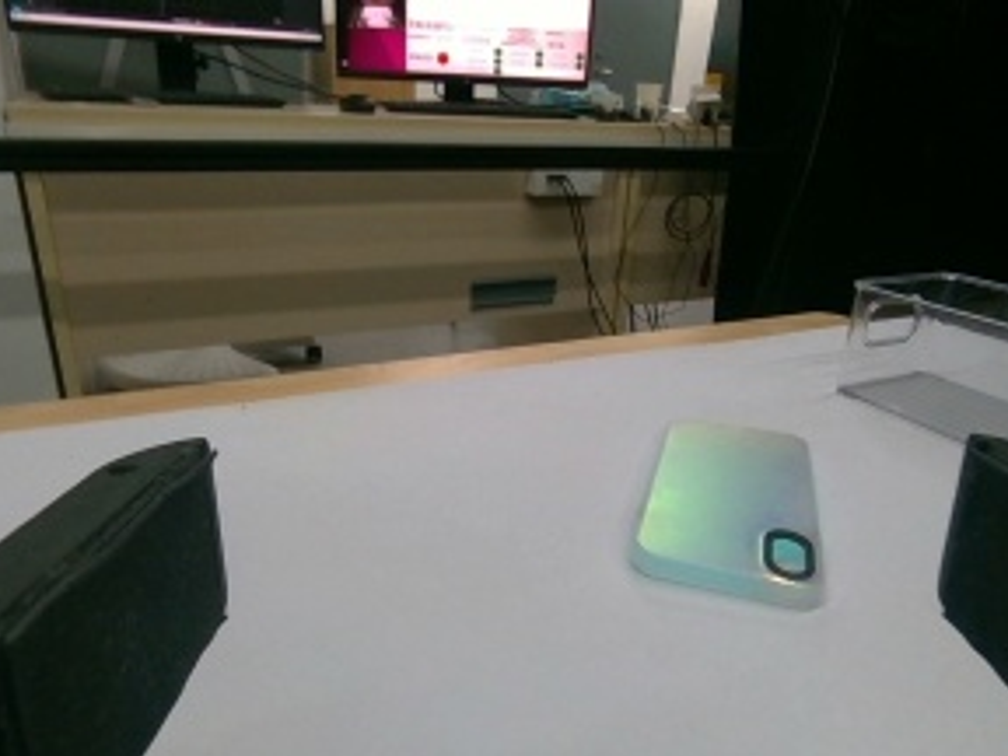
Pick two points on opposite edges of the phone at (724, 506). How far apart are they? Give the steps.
Actual size ≈ 7.0 cm
Endpoints: (653, 490), (817, 527)
Apparent size = √((817 - 653)² + (527 - 490)²) = 168 px
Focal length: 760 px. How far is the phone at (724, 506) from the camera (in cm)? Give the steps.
Distance = focal length · actual size / apparent size = 760 · 7.0 / 168 = 31.7 cm
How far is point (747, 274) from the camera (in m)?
1.601
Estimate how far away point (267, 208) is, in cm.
139.0
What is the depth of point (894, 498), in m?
0.368
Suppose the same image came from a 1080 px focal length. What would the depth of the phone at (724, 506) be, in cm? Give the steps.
Distance = focal length · actual size / apparent size = 1080 · 7.0 / 168 = 45.0 cm
